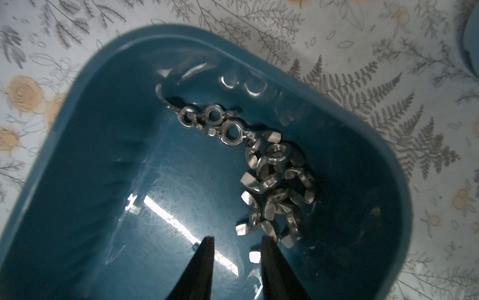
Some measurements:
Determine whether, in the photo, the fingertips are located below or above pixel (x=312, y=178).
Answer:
Below.
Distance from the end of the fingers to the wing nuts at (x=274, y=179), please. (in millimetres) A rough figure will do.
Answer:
Around 48 mm.
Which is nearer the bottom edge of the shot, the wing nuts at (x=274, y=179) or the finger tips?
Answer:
The finger tips.
